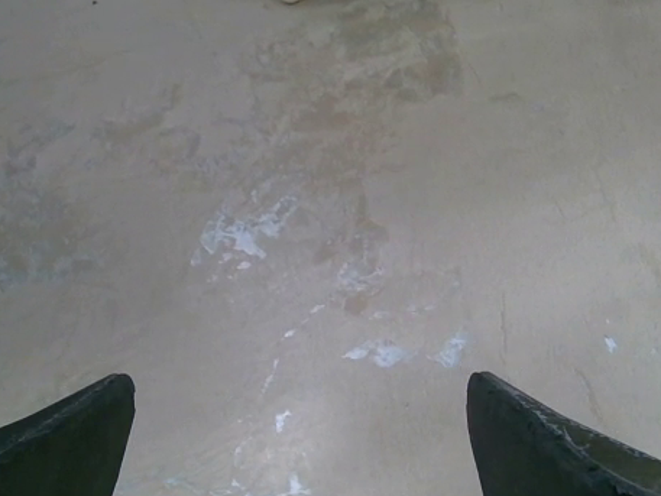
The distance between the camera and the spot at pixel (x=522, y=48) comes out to 36.9 centimeters.
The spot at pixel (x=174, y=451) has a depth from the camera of 33.0 centimeters.
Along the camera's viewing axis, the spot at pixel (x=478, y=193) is 34.7 centimeters out.
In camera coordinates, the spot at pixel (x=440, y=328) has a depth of 32.7 centimeters.
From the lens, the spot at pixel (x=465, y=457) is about 30.5 centimeters away.
